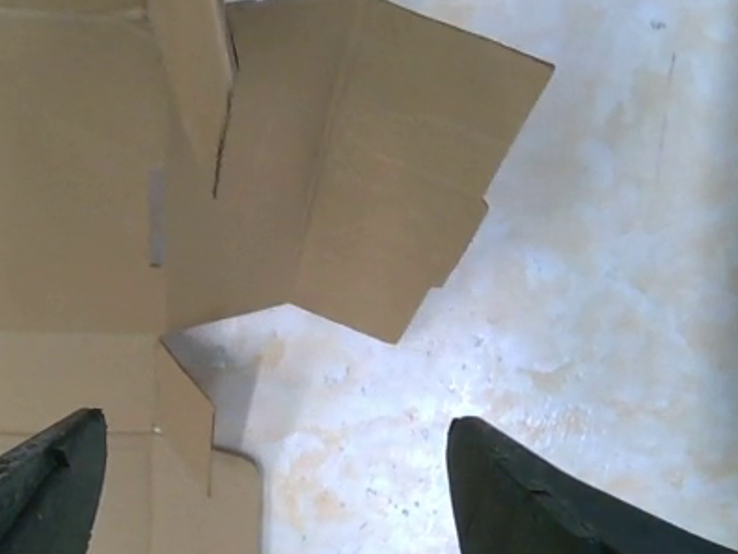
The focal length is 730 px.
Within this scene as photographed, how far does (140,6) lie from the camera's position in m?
0.181

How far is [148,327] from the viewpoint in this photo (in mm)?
344

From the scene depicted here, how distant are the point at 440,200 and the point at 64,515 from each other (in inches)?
7.15

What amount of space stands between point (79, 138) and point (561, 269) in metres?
0.244

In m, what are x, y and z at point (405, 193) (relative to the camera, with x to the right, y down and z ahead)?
(0.012, -0.030, 0.269)

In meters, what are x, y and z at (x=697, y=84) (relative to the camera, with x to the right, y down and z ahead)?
(0.157, -0.092, 0.377)

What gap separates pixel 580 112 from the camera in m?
0.374

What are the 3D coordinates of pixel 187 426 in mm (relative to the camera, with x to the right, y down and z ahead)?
(-88, 72, 341)

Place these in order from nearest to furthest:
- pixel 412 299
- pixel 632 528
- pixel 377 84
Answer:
1. pixel 632 528
2. pixel 377 84
3. pixel 412 299

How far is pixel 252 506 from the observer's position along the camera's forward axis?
36.8cm

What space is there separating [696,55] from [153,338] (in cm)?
29.7

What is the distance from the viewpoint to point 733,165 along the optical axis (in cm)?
38.0

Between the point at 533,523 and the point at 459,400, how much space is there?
277mm

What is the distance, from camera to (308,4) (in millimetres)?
208

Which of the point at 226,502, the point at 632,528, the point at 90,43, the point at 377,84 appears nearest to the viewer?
the point at 632,528

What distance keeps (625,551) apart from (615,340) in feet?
1.026

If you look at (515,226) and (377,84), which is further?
(515,226)

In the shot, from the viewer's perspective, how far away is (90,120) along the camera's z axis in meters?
0.213

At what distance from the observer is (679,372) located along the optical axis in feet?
1.249

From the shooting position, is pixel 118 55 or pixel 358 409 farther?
pixel 358 409

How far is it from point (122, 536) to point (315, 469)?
10.9cm

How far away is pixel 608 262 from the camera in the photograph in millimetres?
377

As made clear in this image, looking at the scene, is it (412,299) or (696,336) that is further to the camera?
(696,336)
